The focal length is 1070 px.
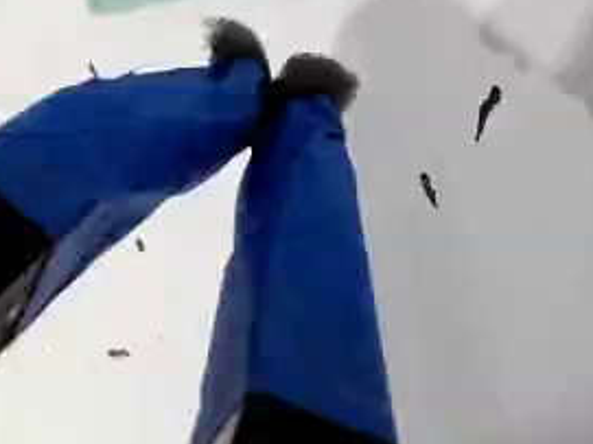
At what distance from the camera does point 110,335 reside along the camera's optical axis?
8.68 inches

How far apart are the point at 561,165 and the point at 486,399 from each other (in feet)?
0.128

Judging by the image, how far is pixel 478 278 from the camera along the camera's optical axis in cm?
16.5

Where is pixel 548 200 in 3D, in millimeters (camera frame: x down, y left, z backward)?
(-3, -36, -156)

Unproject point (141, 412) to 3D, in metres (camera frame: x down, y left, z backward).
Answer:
(0.039, 0.032, -0.219)

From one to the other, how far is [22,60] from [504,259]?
119 mm

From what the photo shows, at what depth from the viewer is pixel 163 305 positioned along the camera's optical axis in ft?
0.690

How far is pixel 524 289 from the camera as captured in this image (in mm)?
161

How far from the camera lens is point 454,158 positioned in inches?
6.48

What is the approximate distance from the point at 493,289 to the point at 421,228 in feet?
0.049

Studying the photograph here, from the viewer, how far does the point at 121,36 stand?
209 millimetres

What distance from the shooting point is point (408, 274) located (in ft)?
0.569

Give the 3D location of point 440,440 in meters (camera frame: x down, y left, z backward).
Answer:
(0.035, -0.023, -0.175)

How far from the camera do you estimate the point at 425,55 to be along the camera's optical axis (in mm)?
166

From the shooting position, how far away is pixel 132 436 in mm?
222
